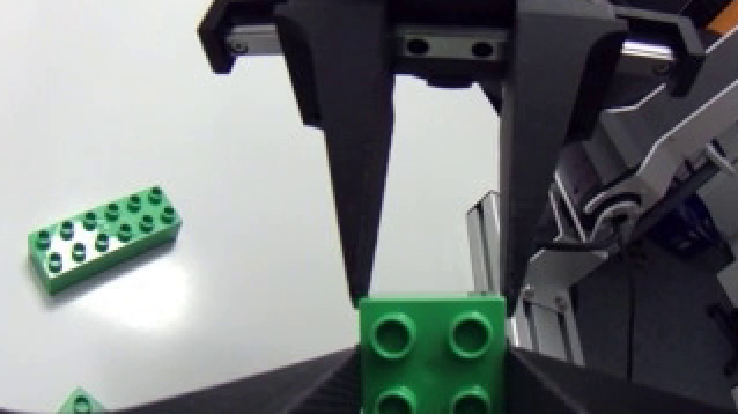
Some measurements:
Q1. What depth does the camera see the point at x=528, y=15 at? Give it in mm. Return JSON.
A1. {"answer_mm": 128}

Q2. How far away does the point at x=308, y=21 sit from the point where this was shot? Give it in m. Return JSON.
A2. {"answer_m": 0.135}

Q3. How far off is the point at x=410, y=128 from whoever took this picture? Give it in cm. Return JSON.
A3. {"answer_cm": 54.6}

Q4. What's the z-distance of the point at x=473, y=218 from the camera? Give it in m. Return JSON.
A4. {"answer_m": 0.487}

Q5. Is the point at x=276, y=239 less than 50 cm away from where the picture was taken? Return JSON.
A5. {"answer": true}

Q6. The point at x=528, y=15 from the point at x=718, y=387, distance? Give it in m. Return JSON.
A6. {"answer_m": 2.624}

